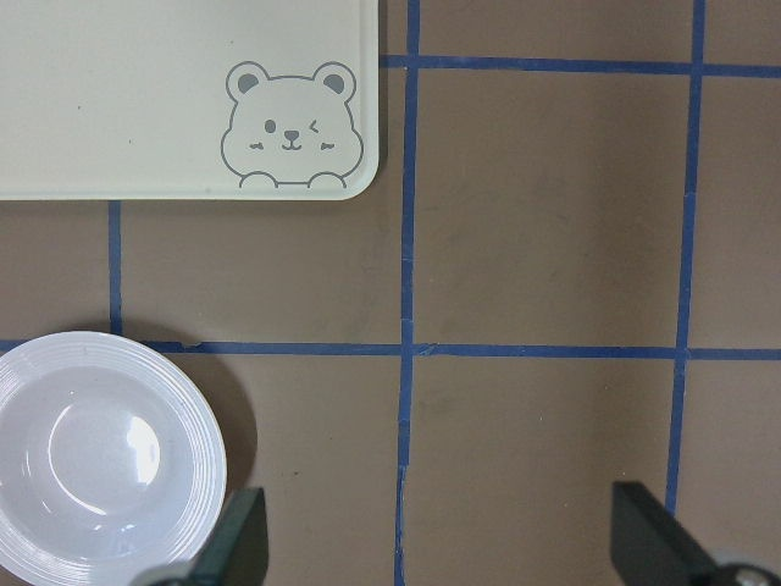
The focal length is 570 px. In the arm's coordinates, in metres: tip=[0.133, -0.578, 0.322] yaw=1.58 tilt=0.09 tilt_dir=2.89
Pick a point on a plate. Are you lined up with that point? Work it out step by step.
Plate: pixel (112, 454)
Going straight down, the gripper lands at: (399, 352)
Error right in the picture ~ -0.246 m
Error up in the picture ~ -0.082 m
Picture right, in the arm's axes = (cos(yaw), sin(yaw)) = (cos(1.58), sin(1.58)) = (-0.009, 1.000)
Picture up, in the arm's axes = (-sin(yaw), cos(yaw)) = (-1.000, -0.009)
Move = error right * picture right + error up * picture up = -0.246 * (-0.009, 1.000) + (-0.082) * (-1.000, -0.009) = (0.084, -0.245) m
Target = tip + move = (0.133, -0.578) + (0.084, -0.245) = (0.217, -0.823) m
Distance to move = sqrt(0.084**2 + (-0.245)**2) = 0.259 m
Lined up (within 0.02 m)? 0.259 >= 0.02, so no
